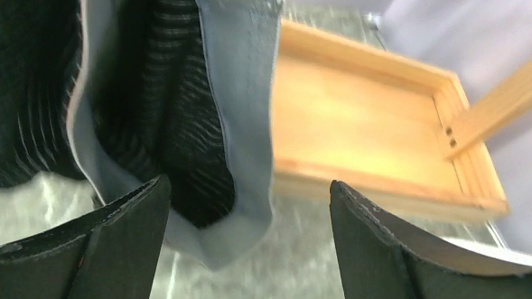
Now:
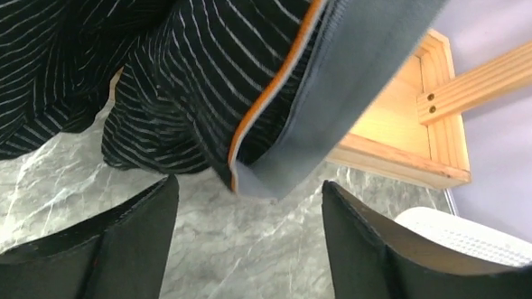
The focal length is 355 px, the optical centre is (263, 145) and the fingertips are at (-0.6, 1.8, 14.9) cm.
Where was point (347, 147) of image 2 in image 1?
[358, 186]
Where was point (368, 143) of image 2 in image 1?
[382, 180]
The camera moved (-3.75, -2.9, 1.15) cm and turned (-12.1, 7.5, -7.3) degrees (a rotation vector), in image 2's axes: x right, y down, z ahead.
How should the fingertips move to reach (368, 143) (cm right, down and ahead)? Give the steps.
Match in image 1: (382, 180)
Lens distortion: small
Without the rotation = (382, 180) rotated by (12.1, -7.5, 7.3) degrees = (331, 116)
Disparity in x = 331 − 368 = -37 px
Pixels from centre = 331 − 263 = 68 px
Depth = (focal length × move right − pixels from centre × move ahead) ÷ disparity = (355 × (-3.75) − 68 × 1.15) ÷ (-37) = (-1331.25 − 78.2) ÷ (-37) = -1409.45 ÷ (-37) = 38.1 cm
Right of the camera = (x − centre x) × depth ÷ focal length = (368 − 263) × 38.1 ÷ 355 = 11.3 cm
Down from the camera = (y − centre y) × depth ÷ focal length = (143 − 145) × 38.1 ÷ 355 = -0.2 cm
From the fingertips = (right, down, depth) − fingertips = (11.3, -0.2, 38.1) − (-0.6, 1.8, 14.9) = (11.9, -2.0, 23.2) cm
Would the fingertips close on that exact spot? no
